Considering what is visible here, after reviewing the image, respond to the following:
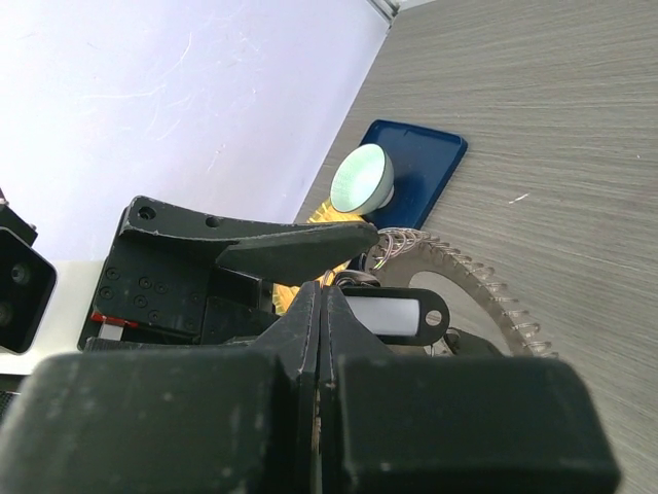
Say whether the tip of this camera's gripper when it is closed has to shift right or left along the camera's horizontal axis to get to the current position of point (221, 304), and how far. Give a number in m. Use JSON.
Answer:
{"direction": "left", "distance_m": 0.054}

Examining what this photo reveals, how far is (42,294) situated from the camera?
7.00 inches

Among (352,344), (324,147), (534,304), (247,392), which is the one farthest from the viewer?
(324,147)

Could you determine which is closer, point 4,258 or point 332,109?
point 4,258

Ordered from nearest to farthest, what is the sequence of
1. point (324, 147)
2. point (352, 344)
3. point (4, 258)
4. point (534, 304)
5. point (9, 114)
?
point (352, 344) < point (4, 258) < point (534, 304) < point (9, 114) < point (324, 147)

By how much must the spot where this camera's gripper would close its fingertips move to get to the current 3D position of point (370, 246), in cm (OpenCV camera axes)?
(2.2, -1.8, 4.5)

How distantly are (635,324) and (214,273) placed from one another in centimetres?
33.2

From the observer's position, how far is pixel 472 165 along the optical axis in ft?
1.666

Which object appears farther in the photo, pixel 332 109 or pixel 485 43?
pixel 332 109

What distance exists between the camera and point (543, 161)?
17.22 inches

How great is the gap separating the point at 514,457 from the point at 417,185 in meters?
0.554

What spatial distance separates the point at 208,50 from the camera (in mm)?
678

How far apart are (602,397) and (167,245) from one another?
1.142 feet

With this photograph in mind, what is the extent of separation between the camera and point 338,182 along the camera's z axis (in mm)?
619

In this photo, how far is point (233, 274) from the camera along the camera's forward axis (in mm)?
228

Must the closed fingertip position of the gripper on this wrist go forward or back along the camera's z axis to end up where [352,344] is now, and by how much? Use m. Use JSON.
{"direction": "back", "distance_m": 0.060}

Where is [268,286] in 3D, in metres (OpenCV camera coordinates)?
(-0.037, 0.024, 0.241)

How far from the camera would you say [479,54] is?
56.9 centimetres

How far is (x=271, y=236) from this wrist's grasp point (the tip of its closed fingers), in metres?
0.056

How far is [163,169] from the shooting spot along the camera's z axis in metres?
0.693

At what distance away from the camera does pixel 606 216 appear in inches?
14.54

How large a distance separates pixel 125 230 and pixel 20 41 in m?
0.568

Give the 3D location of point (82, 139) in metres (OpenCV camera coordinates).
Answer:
(-0.386, -0.167, 0.621)

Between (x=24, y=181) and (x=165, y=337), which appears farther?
(x=24, y=181)

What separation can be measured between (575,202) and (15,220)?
0.440 m

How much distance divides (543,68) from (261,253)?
1.509 ft

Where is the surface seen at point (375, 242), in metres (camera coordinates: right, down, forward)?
(0.022, -0.002, 0.192)
